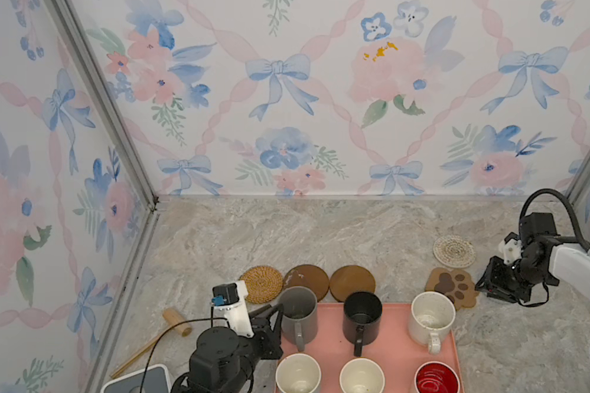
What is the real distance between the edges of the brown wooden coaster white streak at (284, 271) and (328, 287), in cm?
11.3
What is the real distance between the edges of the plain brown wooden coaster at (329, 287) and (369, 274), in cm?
10.3
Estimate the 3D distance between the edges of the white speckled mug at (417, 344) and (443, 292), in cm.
12.1
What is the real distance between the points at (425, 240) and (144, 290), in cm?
70.4
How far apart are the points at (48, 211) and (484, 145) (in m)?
0.996
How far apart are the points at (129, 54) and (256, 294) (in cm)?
58.8
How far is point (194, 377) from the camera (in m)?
0.596
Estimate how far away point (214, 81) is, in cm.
100.1
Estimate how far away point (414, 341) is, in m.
0.939
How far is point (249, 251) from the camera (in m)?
1.116
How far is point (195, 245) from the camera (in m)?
1.129
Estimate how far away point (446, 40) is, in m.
0.933
